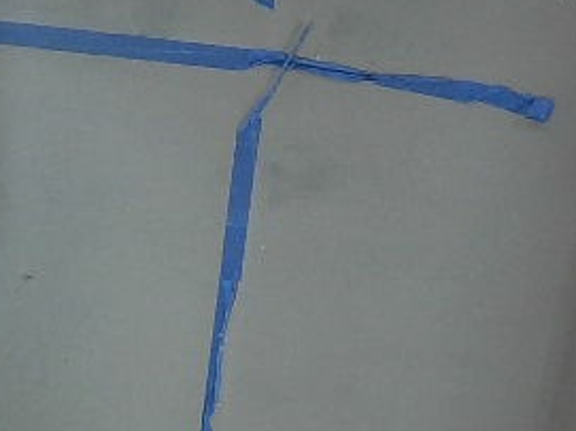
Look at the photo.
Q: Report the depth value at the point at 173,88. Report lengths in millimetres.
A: Around 434 mm
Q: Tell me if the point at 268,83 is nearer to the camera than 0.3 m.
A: No
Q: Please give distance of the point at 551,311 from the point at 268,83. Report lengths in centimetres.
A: Around 17.3 cm
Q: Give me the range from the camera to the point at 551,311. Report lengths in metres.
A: Around 0.472 m
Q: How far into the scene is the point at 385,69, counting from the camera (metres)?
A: Around 0.441 m
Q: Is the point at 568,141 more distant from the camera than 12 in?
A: Yes
